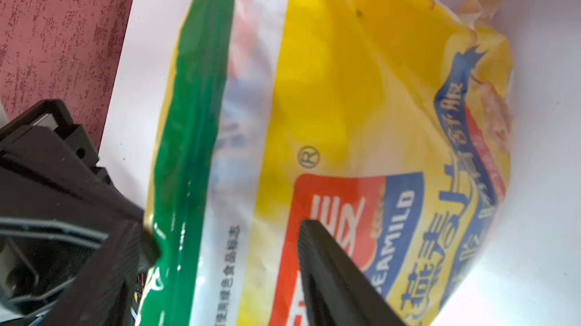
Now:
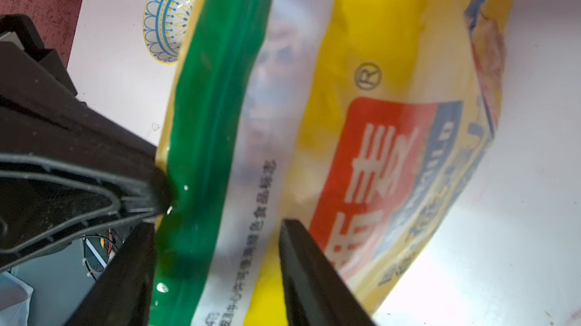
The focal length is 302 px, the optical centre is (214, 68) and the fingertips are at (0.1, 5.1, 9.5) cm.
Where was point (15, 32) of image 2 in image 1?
[51, 113]
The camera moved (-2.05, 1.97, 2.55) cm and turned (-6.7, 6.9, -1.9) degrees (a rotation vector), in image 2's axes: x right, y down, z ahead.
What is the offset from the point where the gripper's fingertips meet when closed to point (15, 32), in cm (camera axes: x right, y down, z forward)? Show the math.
In image 1: (51, 113)
Lens distortion: small, but non-square pixels can throw off triangulation
Depth by eye ≈ 14.2 cm
Right of the camera = (x - centre x) * depth / focal length = (15 - 214) * 14.2 / 302 = -9.4 cm
Down from the camera = (y - centre y) * depth / focal length = (32 - 68) * 14.2 / 302 = -1.7 cm
From the fingertips = (right, down, depth) - fingertips = (-9.4, -1.7, 14.2) - (0.1, 5.1, 9.5) = (-9.5, -6.8, 4.7) cm
Between the fingers? no
